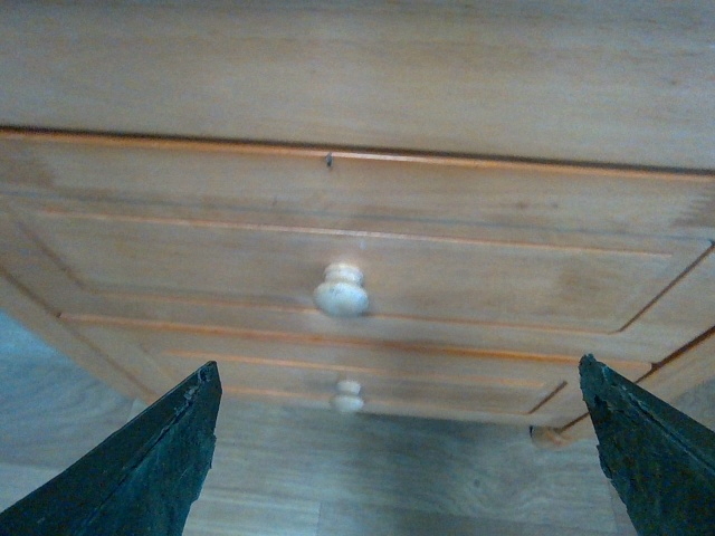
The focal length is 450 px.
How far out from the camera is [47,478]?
1.547 feet

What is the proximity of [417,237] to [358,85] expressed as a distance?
70 mm

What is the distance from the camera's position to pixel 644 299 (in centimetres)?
20.0

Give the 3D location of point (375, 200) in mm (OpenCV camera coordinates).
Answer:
(6, -26, 160)

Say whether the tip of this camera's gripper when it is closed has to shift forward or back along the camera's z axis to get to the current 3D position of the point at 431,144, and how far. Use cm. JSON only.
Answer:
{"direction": "forward", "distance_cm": 3.6}

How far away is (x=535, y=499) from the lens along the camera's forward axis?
0.45m

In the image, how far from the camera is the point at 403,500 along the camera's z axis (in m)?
0.45

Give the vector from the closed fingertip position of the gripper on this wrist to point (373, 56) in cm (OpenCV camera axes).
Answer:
(-0.4, -7.8, 1.3)

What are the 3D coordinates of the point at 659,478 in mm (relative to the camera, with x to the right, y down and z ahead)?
(53, 36, 77)

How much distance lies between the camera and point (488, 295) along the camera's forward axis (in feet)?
0.68

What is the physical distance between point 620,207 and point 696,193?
0.02 metres

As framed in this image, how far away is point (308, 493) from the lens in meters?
0.46

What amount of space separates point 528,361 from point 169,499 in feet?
0.76

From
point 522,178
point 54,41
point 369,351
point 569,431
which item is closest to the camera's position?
point 54,41

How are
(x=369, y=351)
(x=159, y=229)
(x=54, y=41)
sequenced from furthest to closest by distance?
(x=369, y=351) → (x=159, y=229) → (x=54, y=41)

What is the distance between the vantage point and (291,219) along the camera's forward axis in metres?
0.17

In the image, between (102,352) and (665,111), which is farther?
(102,352)

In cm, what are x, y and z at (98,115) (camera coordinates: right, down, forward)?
(-8.2, -5.0, 13.9)

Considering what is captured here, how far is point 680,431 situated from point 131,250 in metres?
0.21

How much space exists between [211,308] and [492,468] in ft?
1.20

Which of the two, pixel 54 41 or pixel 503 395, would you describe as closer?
pixel 54 41

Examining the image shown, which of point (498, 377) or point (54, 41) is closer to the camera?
point (54, 41)

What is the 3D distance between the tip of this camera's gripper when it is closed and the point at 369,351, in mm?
175

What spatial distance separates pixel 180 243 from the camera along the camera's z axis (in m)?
0.19

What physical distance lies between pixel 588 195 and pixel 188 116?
0.435ft

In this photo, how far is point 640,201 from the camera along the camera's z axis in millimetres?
150

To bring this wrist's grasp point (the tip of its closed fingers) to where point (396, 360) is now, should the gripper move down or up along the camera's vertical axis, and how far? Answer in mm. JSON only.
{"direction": "down", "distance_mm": 33}
